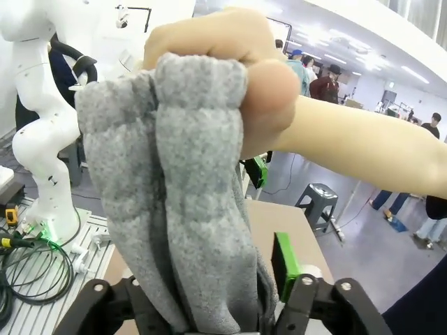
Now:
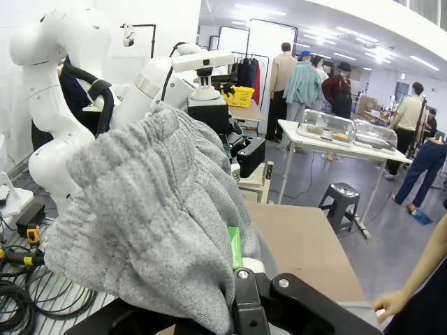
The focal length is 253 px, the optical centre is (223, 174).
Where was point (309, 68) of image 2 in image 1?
[299, 67]
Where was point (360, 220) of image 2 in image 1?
[335, 221]
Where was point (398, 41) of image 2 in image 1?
[391, 50]
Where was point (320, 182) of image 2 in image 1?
[299, 181]
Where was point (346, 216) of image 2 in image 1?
[322, 216]
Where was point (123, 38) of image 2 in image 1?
[116, 19]
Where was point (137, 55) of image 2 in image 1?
[130, 38]
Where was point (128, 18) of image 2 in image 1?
out of view
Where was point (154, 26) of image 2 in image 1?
[149, 10]
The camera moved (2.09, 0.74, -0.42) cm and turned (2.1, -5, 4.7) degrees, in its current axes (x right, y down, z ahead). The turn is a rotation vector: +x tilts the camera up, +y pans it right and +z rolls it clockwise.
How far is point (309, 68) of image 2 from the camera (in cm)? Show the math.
In image 1: (299, 67)
Lens distortion: too large to triangulate
Depth by eye: about 341.4 cm
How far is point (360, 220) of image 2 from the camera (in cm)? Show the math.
In image 1: (335, 221)
Lens distortion: too large to triangulate
Depth by eye: about 230.3 cm
